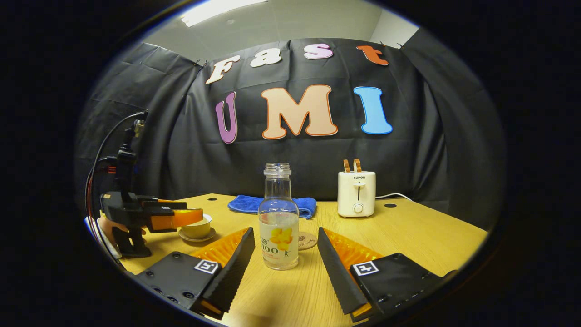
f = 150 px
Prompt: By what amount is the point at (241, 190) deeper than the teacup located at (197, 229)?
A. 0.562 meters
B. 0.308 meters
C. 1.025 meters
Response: A

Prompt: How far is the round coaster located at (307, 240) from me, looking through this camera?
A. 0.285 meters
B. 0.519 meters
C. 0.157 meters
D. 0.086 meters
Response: A

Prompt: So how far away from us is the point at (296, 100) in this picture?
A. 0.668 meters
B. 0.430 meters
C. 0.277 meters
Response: A

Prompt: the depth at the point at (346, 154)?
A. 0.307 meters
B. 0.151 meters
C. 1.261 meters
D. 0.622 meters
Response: D

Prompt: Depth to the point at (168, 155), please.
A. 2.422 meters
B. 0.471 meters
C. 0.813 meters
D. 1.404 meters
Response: C

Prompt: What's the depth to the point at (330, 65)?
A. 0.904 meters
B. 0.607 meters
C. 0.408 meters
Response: B

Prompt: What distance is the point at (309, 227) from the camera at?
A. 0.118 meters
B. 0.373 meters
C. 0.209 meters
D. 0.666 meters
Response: B

